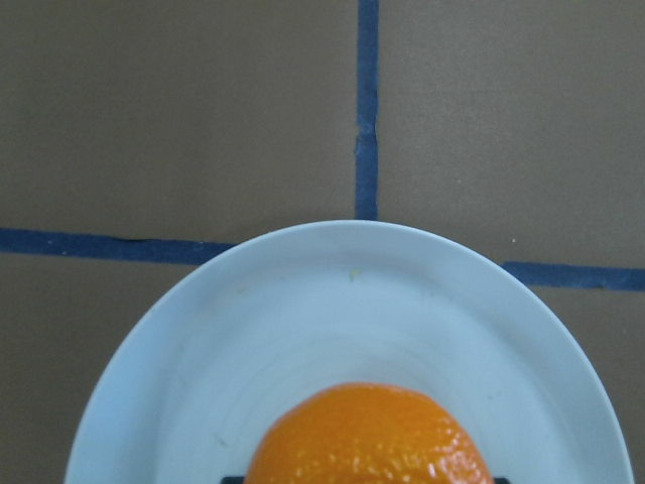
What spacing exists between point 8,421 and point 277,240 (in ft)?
0.39

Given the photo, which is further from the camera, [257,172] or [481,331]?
[257,172]

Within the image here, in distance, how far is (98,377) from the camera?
176mm

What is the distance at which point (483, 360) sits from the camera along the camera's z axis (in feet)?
0.58

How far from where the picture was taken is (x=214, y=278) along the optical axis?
169 mm

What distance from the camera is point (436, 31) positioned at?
8.70 inches

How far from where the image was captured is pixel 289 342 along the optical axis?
0.581 feet

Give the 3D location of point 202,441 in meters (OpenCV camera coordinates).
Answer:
(-0.044, 0.072, 0.168)

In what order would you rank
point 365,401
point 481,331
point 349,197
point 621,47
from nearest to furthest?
point 365,401
point 481,331
point 349,197
point 621,47

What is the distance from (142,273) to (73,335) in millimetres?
34

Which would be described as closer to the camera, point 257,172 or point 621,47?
point 257,172

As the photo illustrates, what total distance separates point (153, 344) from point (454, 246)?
114 mm

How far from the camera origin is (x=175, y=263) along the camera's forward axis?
0.19m

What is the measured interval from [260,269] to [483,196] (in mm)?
101

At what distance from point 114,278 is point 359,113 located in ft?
0.41

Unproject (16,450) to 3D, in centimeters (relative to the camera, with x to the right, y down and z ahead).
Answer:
(-11.2, 7.6, 16.8)

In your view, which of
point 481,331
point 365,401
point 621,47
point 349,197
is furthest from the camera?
point 621,47

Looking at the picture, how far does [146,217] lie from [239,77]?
0.247 ft

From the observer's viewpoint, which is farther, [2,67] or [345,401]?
[2,67]

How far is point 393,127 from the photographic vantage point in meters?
0.21

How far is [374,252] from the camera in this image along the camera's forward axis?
7.02 inches

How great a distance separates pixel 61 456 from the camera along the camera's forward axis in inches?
6.63

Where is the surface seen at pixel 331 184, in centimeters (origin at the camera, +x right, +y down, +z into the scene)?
(0.3, -2.4, 19.9)
